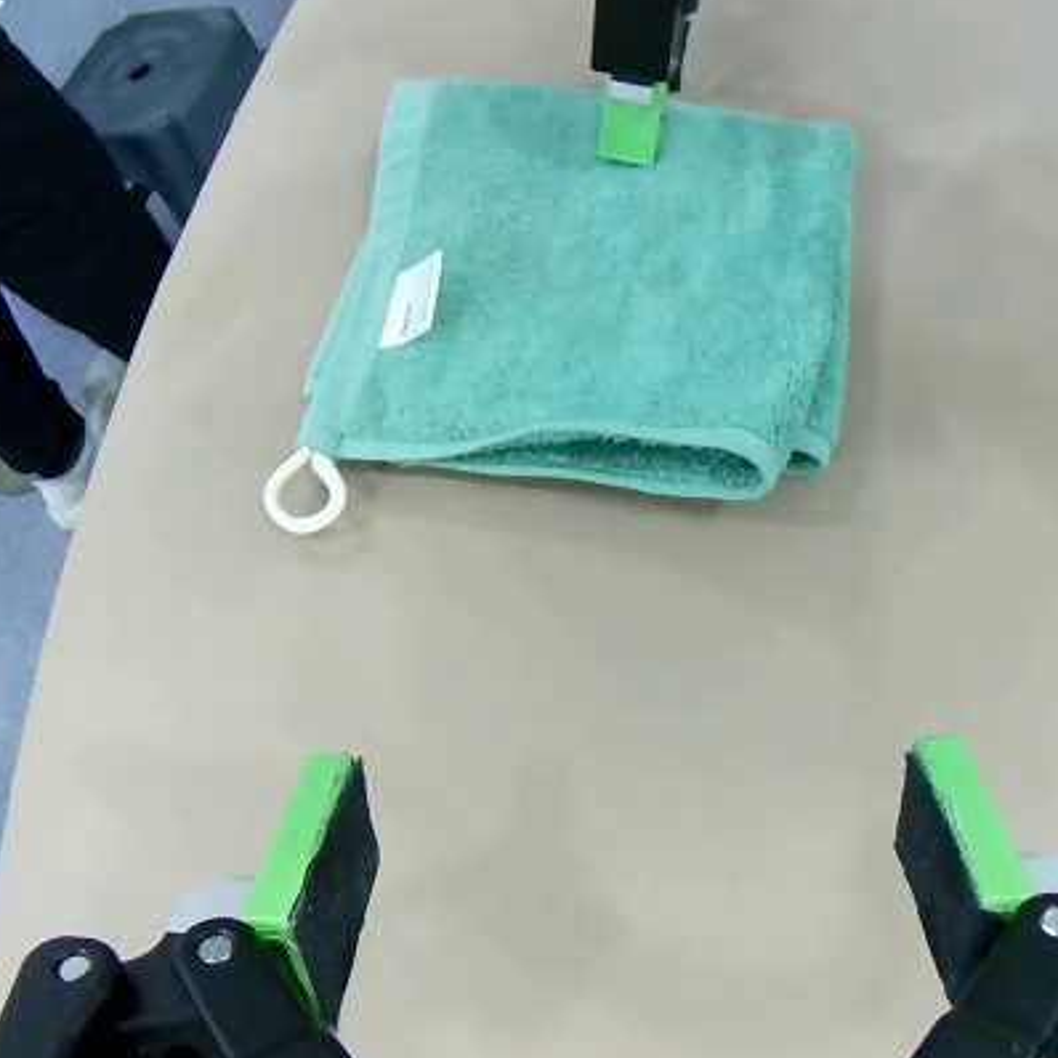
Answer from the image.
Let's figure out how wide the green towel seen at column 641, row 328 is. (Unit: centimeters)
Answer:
about 19.8cm
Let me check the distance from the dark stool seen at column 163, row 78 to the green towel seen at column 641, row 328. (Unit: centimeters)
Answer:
about 108.3cm
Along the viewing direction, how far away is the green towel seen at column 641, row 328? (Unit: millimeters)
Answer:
about 361mm
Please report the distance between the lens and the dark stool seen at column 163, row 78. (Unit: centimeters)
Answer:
about 108.8cm
